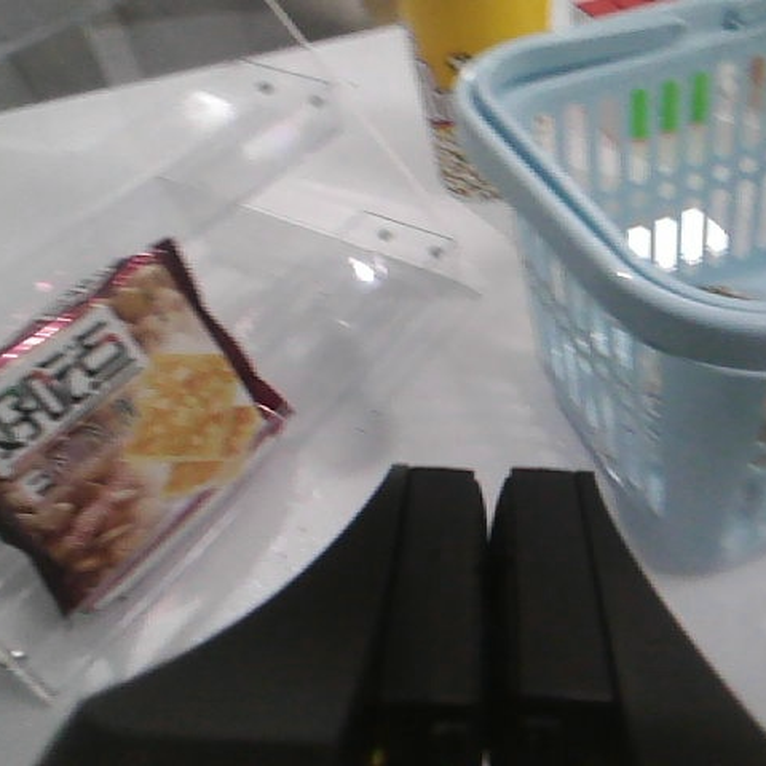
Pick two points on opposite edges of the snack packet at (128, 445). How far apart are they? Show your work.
Physical size ~ 12.5 cm
Edges: (34, 321), (190, 525)
Size in pixels = sqrt((190 - 34)**2 + (525 - 321)**2) = 257 px
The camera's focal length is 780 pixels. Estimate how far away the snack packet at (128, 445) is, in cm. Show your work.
Distance = focal length * physical size / size in pixels = 780 * 12.5 / 257 = 37.9 cm
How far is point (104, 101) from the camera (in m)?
0.801
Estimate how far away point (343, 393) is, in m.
0.485
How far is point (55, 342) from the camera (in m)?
0.342
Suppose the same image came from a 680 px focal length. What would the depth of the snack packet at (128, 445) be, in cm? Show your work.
Distance = focal length * physical size / size in pixels = 680 * 12.5 / 257 = 33.1 cm
